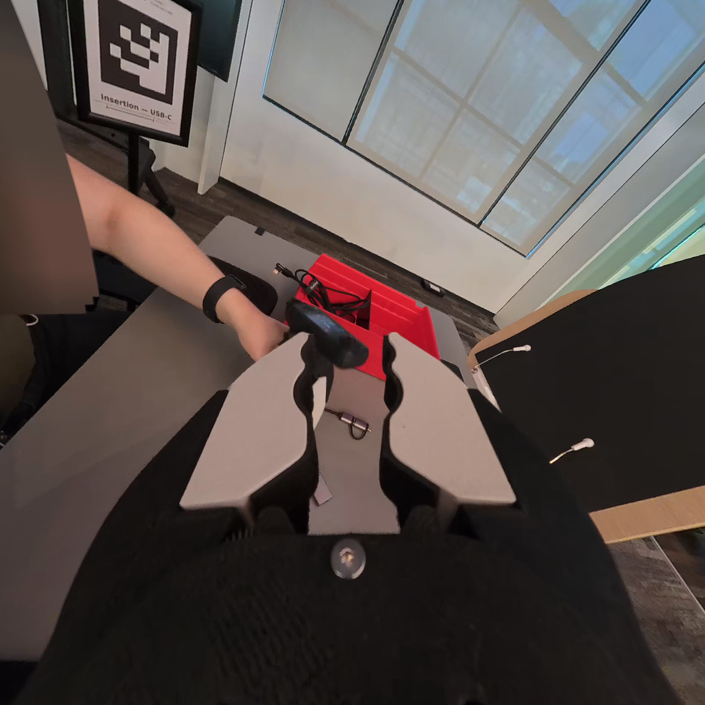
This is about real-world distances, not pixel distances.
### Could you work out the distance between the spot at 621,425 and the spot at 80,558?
57.1 cm

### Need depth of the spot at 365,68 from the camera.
226.6 cm

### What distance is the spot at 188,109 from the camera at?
80.9 cm

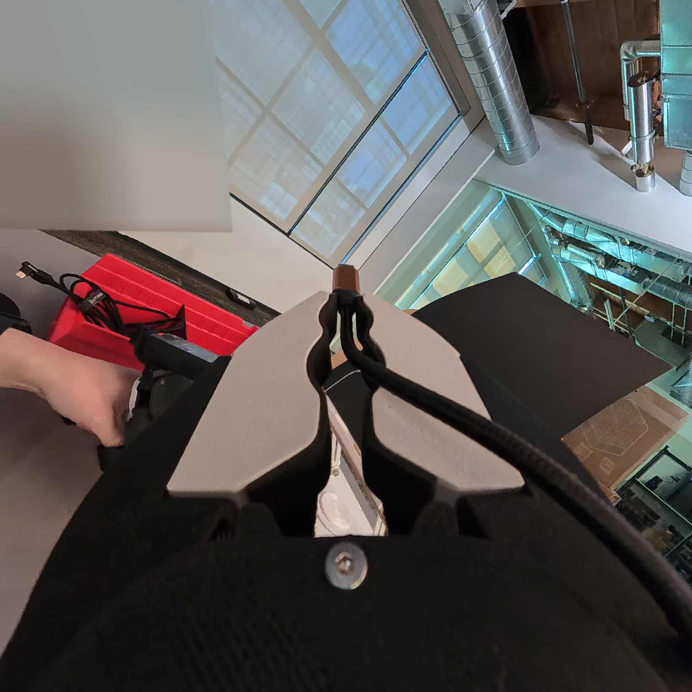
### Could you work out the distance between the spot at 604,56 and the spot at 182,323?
378.7 cm

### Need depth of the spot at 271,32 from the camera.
235.6 cm

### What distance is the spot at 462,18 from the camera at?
217.1 cm

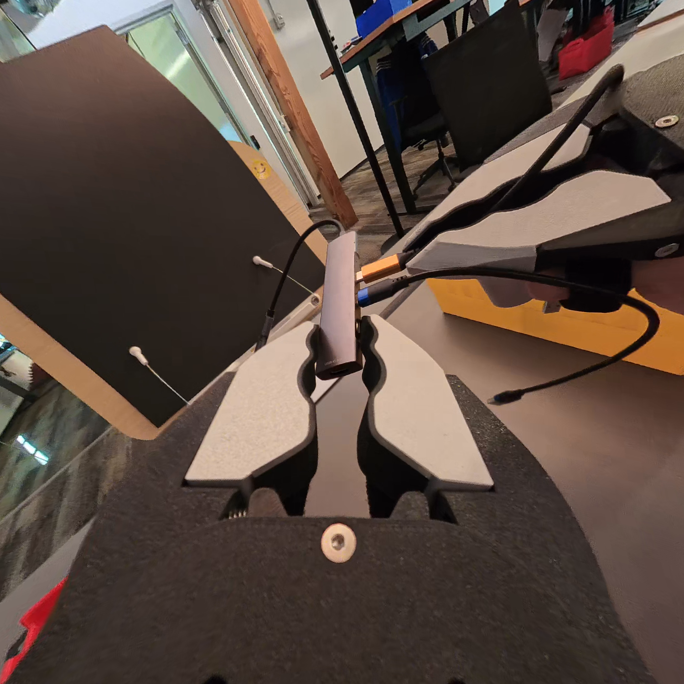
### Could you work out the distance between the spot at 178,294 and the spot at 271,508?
34.3 cm

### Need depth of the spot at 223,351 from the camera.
35.2 cm

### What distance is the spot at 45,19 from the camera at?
238.1 cm

